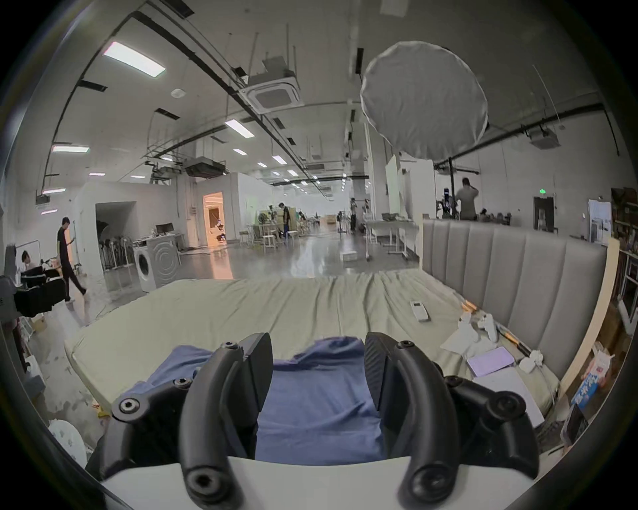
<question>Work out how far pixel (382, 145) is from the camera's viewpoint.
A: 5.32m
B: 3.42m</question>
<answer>A</answer>
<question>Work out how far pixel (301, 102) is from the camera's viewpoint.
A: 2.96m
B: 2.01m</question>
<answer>A</answer>
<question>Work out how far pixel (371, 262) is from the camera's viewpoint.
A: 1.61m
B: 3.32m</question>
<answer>B</answer>
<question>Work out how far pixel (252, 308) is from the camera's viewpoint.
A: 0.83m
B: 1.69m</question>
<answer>A</answer>
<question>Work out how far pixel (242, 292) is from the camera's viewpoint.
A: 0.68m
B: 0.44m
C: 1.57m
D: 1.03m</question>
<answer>D</answer>
